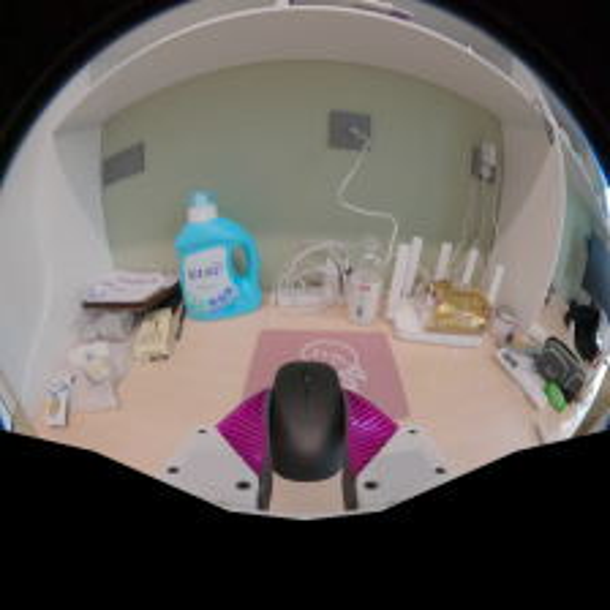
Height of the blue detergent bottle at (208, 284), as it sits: 10.3 inches.
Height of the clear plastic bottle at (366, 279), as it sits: 6.9 inches.
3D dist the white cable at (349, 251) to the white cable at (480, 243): 15.6 inches.
